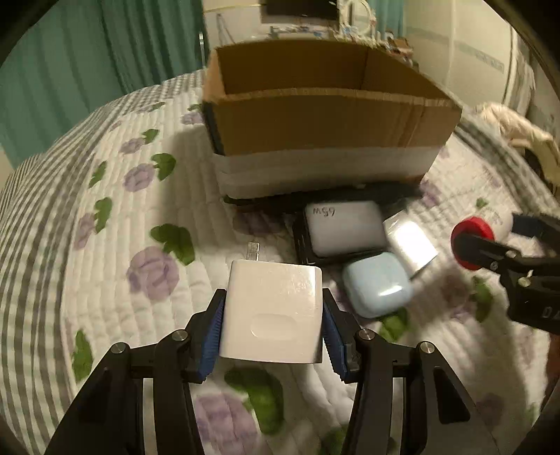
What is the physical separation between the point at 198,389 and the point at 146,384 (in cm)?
3.9

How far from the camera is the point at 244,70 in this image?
211 mm

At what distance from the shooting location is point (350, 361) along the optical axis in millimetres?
65

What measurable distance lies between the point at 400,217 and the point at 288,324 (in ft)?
0.46

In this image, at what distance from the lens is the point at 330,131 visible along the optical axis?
0.398 ft

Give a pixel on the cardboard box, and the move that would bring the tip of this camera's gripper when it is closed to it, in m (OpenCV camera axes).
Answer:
(324, 130), offset (0.034, -0.103, -0.011)

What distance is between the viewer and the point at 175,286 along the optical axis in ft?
0.44

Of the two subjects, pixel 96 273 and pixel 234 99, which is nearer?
pixel 234 99

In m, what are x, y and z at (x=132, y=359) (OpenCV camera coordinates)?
(-0.054, 0.047, 0.061)

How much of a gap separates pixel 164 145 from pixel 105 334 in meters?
0.22

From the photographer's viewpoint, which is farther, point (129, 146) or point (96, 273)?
point (129, 146)

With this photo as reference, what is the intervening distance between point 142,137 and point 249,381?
322 mm

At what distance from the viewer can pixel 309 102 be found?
0.334 ft

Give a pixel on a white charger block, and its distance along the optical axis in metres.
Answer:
[273,311], 0.094 metres

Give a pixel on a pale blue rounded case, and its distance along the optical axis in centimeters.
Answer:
(376, 283), 13.4 centimeters

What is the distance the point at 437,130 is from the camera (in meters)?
0.12

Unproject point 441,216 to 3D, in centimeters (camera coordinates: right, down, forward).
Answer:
(17.8, -2.4, 17.2)

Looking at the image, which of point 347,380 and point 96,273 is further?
point 96,273

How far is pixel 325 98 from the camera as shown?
100mm

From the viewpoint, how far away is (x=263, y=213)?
182 mm
